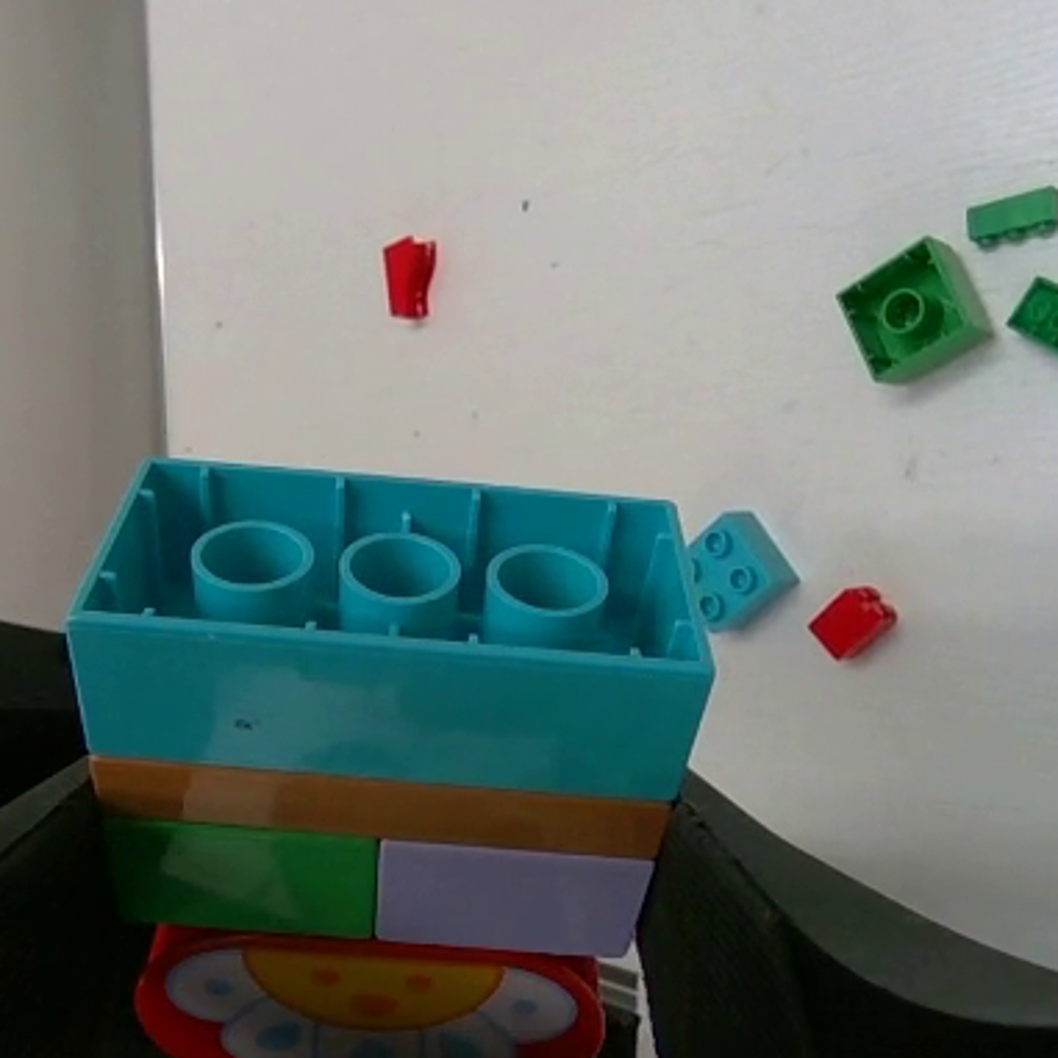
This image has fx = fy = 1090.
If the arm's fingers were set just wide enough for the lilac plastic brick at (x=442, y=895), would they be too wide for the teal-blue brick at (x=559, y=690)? No
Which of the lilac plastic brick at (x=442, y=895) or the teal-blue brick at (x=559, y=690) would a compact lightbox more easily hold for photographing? The lilac plastic brick
